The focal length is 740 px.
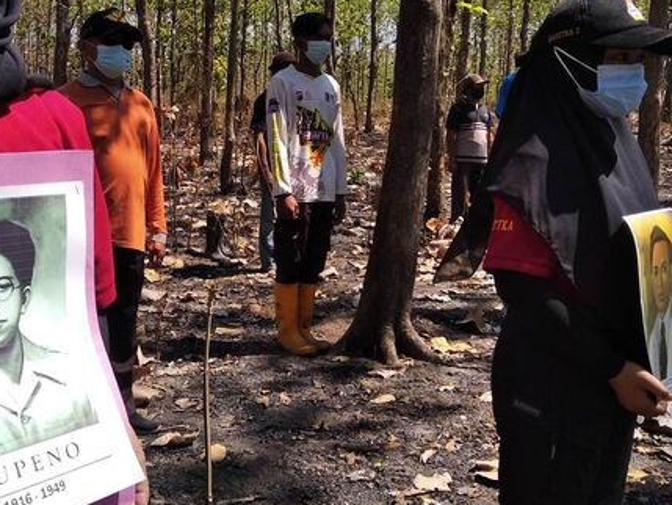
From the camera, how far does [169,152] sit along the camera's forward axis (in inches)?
582

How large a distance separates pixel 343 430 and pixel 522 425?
239 cm

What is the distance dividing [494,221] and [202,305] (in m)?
5.09

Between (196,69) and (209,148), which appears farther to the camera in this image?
(196,69)

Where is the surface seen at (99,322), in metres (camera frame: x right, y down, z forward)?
(-0.44, 0.13, 1.34)

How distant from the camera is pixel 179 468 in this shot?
13.2 ft

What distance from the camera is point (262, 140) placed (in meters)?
6.54

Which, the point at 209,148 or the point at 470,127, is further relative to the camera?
the point at 209,148

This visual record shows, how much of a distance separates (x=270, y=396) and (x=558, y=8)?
3.29 m

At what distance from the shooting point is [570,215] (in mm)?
2196

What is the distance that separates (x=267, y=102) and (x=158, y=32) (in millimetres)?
12520

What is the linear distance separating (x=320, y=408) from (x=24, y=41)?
3596 cm

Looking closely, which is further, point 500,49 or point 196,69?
point 500,49

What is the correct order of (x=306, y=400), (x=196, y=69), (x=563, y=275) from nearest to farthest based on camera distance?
1. (x=563, y=275)
2. (x=306, y=400)
3. (x=196, y=69)

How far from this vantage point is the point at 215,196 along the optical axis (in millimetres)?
12414

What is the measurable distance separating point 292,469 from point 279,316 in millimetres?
1873

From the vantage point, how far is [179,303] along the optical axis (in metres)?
7.04

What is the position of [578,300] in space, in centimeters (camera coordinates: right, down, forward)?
(67, 13, 218)

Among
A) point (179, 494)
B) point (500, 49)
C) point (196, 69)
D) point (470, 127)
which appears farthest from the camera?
point (500, 49)

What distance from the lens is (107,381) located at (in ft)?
4.02

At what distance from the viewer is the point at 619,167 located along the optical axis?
236 centimetres

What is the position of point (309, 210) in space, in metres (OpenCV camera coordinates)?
(-0.21, -0.32, 5.68)

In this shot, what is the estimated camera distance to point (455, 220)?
10494 mm
